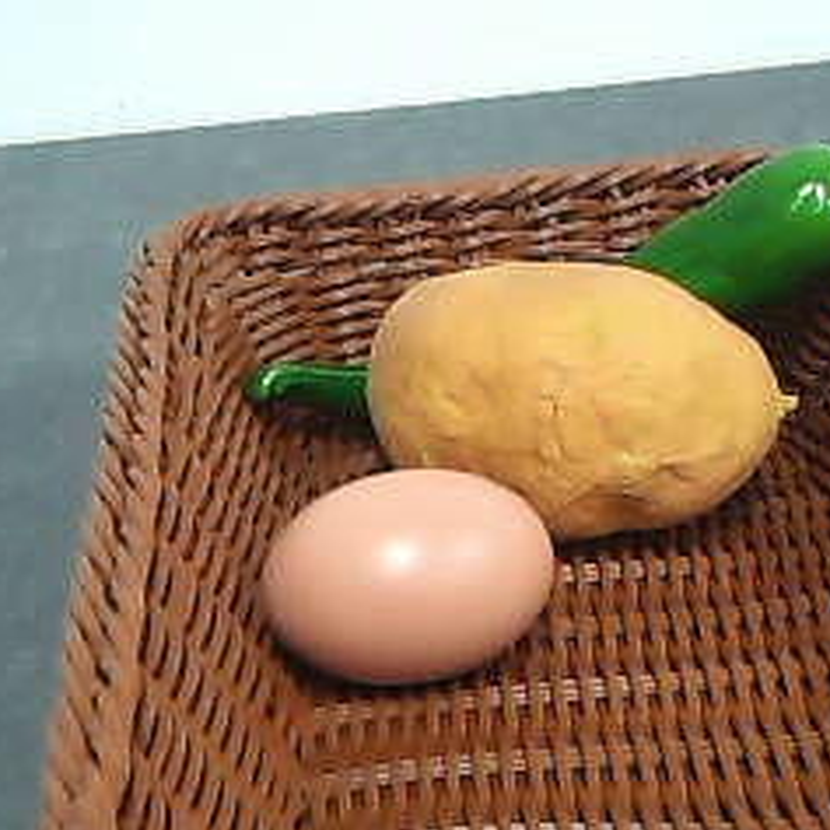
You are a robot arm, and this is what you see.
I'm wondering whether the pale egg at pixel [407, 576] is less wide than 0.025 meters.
Nope

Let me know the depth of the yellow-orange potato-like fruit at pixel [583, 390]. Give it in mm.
I'd estimate 336 millimeters.

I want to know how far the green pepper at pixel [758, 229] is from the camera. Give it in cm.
38.7 centimeters or so.

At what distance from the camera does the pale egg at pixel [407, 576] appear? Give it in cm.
Looks like 30.9 centimeters.

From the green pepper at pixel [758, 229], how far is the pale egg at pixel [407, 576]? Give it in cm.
Best guess: 14.4 centimeters.

